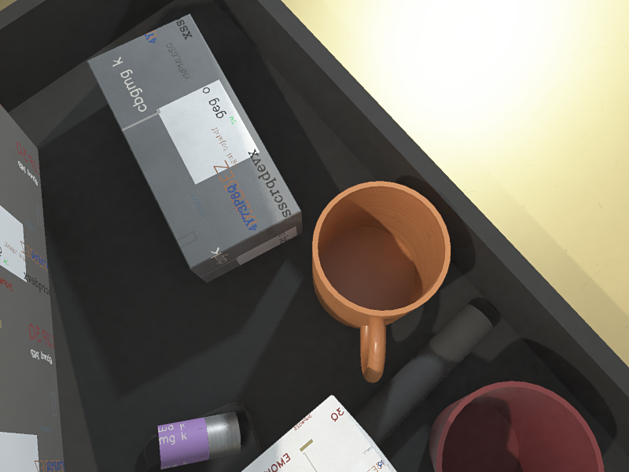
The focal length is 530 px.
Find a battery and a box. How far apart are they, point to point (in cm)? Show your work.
Battery: at (198, 440), depth ≈ 33.1 cm
Box: at (196, 149), depth ≈ 36.2 cm
Gap in the image plane ≈ 18.7 cm
Depth gap = 36.2 - 33.1 = 3.1 cm
Total distance = sqrt(gap in the image plane^2 + depth gap^2) = sqrt(18.7^2 + 3.1^2) = 19.0 cm
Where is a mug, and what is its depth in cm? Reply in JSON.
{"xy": [377, 261], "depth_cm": 39.6}
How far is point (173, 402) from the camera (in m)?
0.375
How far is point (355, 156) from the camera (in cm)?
42.1
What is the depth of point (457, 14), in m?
0.457
